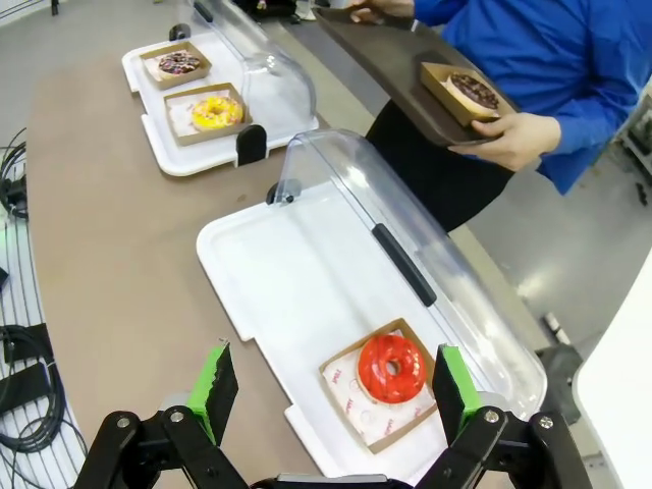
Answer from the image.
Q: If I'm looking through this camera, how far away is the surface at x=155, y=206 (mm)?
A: 540 mm.
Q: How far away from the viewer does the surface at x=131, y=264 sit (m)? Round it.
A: 0.48 m.
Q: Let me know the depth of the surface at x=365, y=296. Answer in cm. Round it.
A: 53 cm.
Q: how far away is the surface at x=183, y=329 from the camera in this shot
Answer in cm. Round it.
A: 46 cm.
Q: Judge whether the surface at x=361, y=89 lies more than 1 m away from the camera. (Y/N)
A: Y.
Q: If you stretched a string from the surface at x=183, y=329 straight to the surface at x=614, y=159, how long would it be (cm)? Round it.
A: 429 cm.
